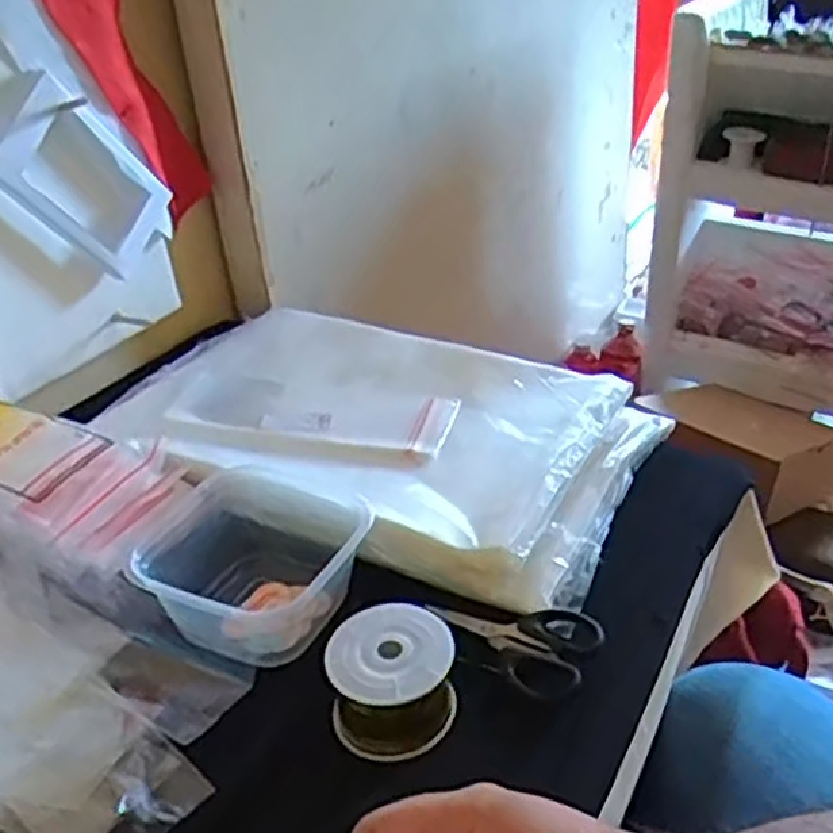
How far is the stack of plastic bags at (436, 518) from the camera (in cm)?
68.7
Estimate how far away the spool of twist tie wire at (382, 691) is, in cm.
48.4
